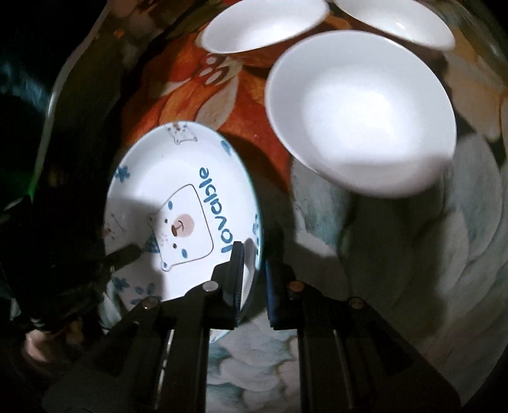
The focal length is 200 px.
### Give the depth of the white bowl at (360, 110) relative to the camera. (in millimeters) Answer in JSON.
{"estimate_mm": 102}

